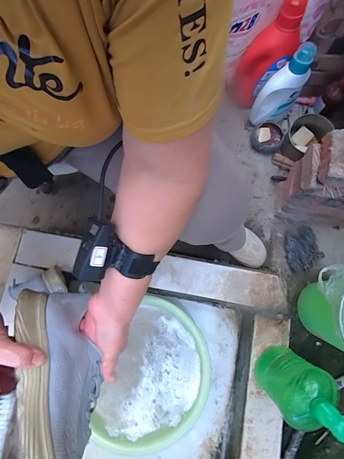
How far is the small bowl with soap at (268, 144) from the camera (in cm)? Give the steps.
Opposite edges: (250, 138), (284, 138)
Real size ≈ 11.5 cm
Apparent size = 284 − 250 = 34 px
Focal length ≈ 240 px
Distance from the camera = focal length × real size / apparent size = 240 × 11.5 / 34 = 81.2 cm
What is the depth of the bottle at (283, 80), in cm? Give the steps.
Opposite edges: (309, 41), (258, 126)
Real size ≈ 29.6 cm
Apparent size = √((309 − 258)² + (126 − 41)²) = 99 px
Distance from the camera = focal length × real size / apparent size = 240 × 29.6 / 99 = 71.8 cm
